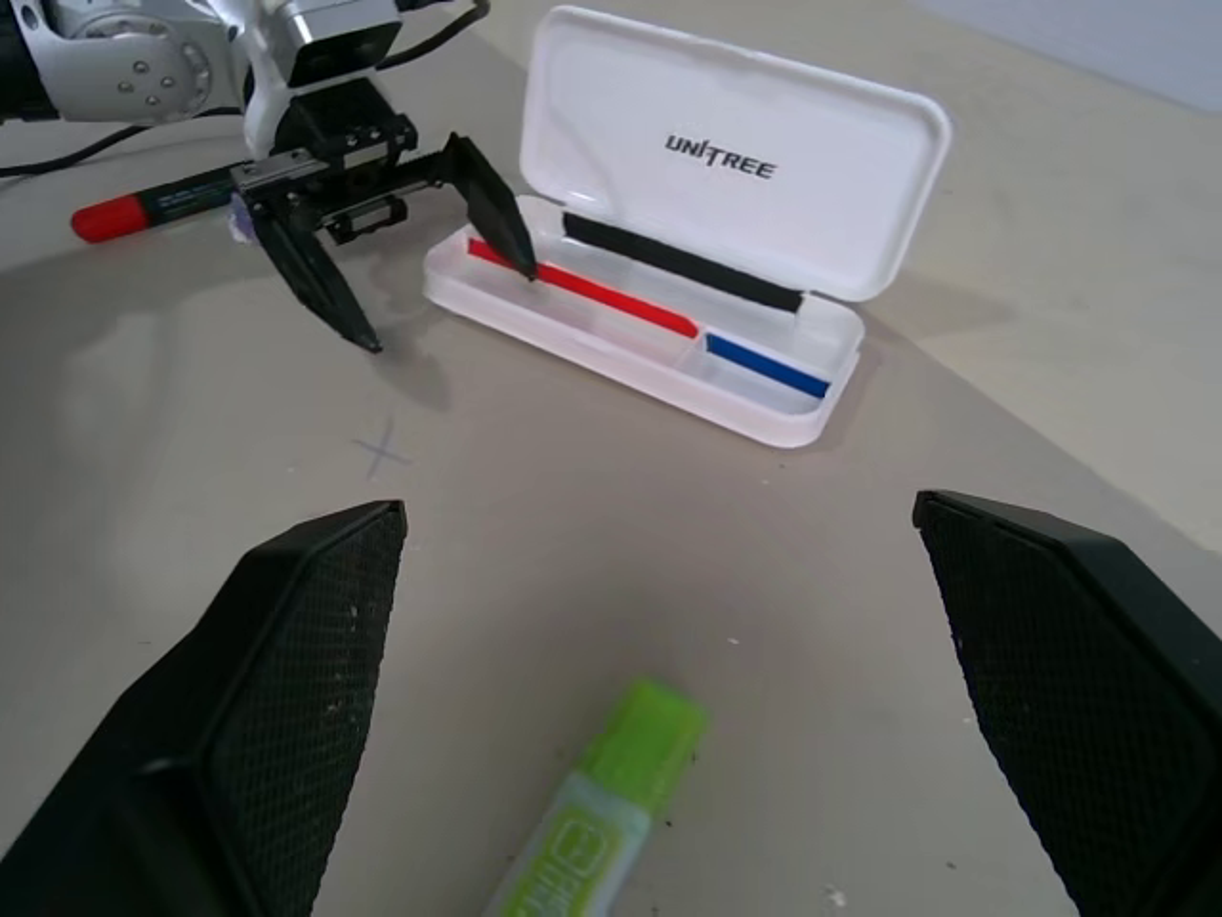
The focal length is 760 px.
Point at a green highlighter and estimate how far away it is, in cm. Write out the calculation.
Position in the image: (583, 849)
Opposite edges: (560, 791), (643, 842)
Size in pixels = √((643 - 560)² + (842 - 791)²) = 97 px
Real size ≈ 2.5 cm
Depth = focal length × real size / size in pixels = 760 × 2.5 / 97 = 19.6 cm
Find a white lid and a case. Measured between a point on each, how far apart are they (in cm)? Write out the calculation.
White lid: pixel (854, 148), depth ≈ 30.2 cm
Case: pixel (745, 190), depth ≈ 33.1 cm
Gap across the image ≈ 3.9 cm
Depth gap = 33.1 - 30.2 = 2.9 cm
Distance = √(gap across the image² + depth gap²) = √(3.9² + 2.9²) = 4.9 cm
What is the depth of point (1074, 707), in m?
0.070
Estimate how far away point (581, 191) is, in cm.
36.7
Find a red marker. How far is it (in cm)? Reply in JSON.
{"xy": [172, 201], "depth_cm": 37.7}
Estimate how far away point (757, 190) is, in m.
0.329
